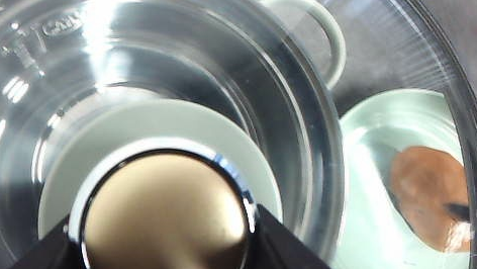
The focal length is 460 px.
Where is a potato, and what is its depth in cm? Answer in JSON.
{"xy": [432, 195], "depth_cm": 38.7}
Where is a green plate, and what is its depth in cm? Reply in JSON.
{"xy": [378, 225], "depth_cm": 40.1}
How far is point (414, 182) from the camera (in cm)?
39.8
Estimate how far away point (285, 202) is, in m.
0.28
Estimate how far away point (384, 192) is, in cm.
40.8
